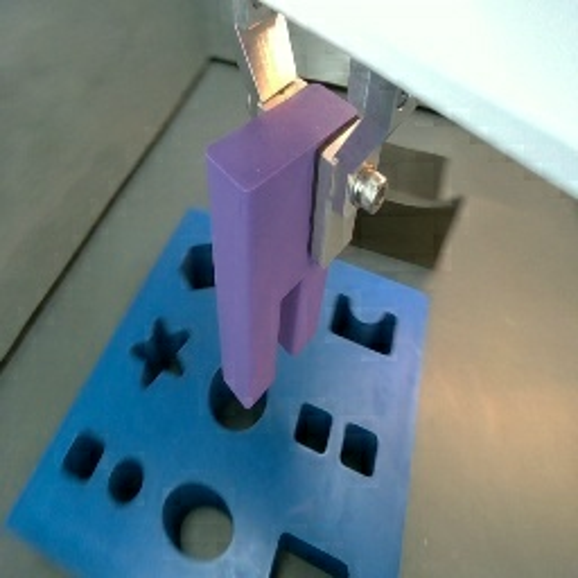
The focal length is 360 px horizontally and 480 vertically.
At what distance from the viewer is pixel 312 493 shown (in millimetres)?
225

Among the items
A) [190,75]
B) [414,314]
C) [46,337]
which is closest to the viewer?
[414,314]

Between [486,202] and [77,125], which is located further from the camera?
[486,202]

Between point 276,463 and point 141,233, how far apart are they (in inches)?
10.33

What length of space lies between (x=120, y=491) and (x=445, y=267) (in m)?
0.34

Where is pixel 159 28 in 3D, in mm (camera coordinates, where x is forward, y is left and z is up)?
(462, 162, 261)

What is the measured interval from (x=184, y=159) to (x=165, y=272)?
0.637 ft

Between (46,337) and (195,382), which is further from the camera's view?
(46,337)

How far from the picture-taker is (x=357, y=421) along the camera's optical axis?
248 mm

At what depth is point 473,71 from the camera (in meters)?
0.07

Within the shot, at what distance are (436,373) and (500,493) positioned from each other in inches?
3.29

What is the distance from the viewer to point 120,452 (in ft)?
0.77

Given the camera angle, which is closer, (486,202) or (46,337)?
(46,337)

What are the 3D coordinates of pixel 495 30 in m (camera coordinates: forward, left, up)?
(0.065, -0.039, 0.036)

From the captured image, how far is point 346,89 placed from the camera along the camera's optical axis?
1.798 ft

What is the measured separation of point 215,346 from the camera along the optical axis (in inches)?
10.80

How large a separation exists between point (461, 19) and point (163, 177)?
0.42m

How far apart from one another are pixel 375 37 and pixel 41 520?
0.26 metres

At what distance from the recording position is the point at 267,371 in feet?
0.58

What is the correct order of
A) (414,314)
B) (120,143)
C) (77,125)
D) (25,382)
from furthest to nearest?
(120,143), (77,125), (25,382), (414,314)

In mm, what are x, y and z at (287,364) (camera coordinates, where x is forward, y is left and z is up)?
(268, -4, -41)

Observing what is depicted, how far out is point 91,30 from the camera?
1.198 ft

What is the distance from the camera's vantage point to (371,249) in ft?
1.28
